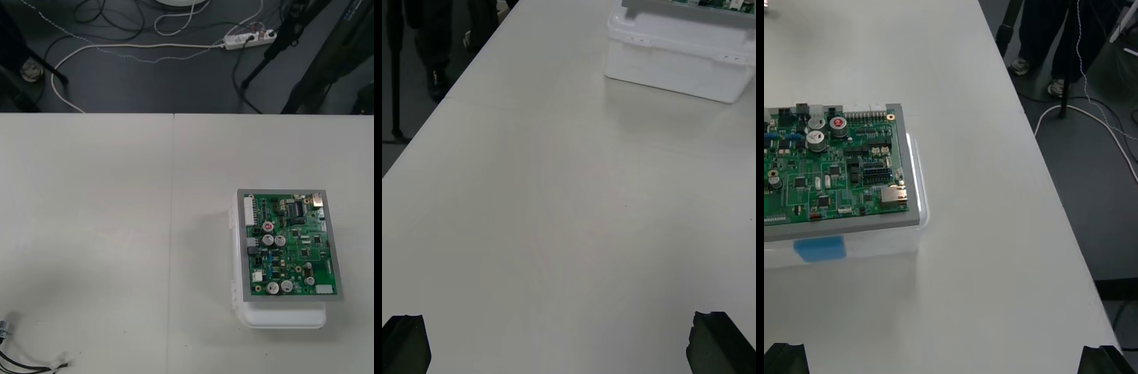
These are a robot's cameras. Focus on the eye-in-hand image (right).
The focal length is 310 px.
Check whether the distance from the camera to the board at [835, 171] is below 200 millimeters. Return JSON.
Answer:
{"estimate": false}
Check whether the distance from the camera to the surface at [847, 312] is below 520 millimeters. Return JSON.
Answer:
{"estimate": true}
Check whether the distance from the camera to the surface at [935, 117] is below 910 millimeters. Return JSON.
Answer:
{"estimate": true}
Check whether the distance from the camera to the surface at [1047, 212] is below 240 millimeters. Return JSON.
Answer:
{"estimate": false}
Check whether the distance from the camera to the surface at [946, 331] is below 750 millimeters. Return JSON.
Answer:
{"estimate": true}
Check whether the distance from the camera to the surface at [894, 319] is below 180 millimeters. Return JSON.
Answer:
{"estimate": false}
